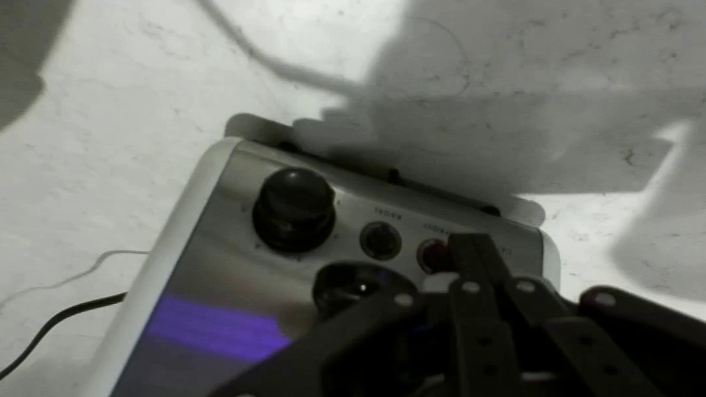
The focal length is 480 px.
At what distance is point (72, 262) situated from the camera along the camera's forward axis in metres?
0.450

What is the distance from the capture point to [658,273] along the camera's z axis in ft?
0.795

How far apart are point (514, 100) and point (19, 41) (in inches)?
8.35

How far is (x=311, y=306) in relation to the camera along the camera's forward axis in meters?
0.169

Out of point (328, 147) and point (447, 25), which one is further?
point (328, 147)

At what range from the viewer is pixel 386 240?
18.5cm

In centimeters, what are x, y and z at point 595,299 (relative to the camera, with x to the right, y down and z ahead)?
(6.0, 2.5, 11.6)

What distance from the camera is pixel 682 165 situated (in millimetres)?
180

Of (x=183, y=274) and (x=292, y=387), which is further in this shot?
(x=183, y=274)

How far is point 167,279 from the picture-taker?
15.9 cm

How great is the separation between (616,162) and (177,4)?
178mm

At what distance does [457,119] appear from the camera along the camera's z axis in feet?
0.633

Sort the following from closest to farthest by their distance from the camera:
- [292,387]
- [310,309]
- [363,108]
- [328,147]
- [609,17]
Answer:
[292,387]
[609,17]
[310,309]
[363,108]
[328,147]

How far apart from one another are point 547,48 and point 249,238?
0.393ft

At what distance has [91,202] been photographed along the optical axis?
33.9cm

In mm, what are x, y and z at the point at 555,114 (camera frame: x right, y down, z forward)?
(76, -31, 178)

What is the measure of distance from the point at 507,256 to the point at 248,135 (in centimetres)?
13.2
